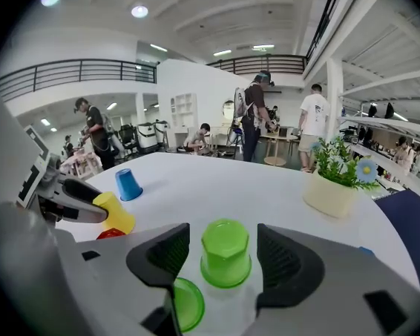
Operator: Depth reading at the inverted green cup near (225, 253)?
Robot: From the viewpoint of this photo, the inverted green cup near (225, 253) is 0.08 m away.
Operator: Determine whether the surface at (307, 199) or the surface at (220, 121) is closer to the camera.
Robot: Checking the surface at (307, 199) against the surface at (220, 121), the one with less depth is the surface at (307, 199).
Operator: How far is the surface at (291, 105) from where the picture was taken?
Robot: The surface at (291, 105) lies at roughly 4.24 m from the camera.
